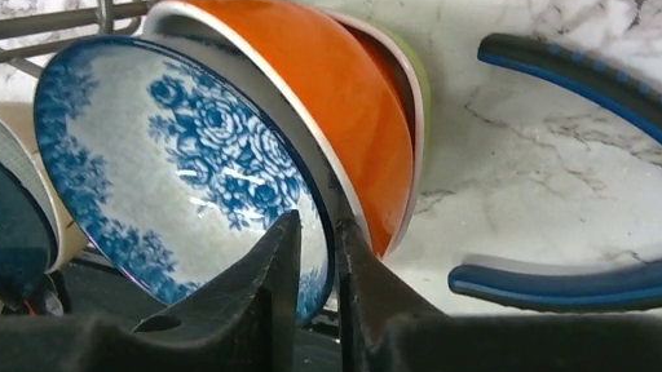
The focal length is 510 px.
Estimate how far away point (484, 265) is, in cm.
23.0
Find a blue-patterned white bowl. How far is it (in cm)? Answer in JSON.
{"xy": [170, 168], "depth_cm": 20.1}
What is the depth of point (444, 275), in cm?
24.4
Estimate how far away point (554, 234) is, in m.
0.208
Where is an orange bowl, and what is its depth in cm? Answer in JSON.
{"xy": [334, 82], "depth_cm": 13.9}
